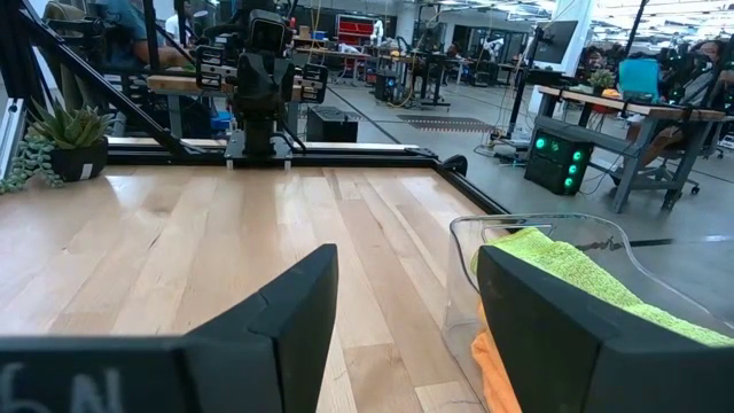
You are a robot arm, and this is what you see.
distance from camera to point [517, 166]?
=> The camera is 4.010 m from point [517, 166].
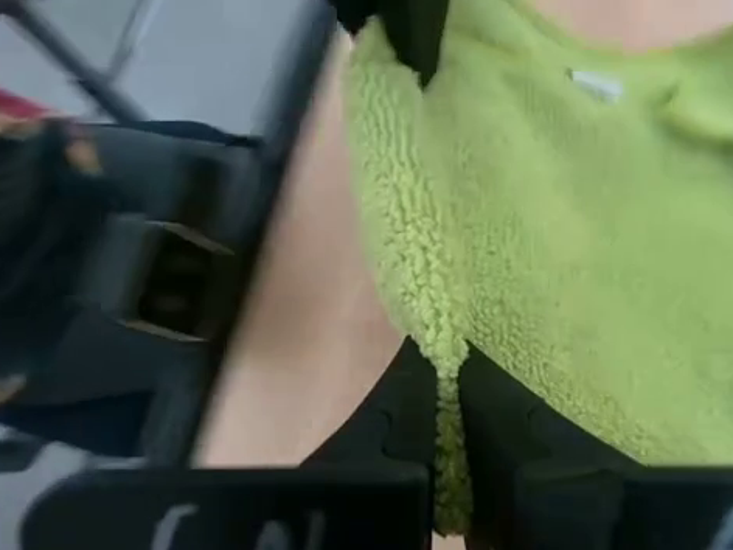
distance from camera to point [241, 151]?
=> The camera is 0.258 m from point [241, 151].
